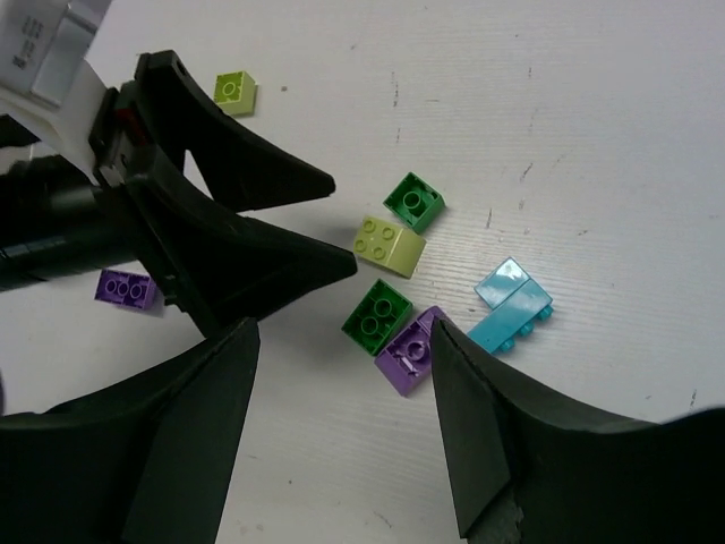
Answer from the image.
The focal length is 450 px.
the small purple brick near (119,288) offset from gripper (L/R): 22.2 cm to the left
the lime green brick near (391,246) horizontal side vs hand: right
forward gap from fingertips along the gripper's pointing direction to the lime green brick near (391,246): 14.5 cm
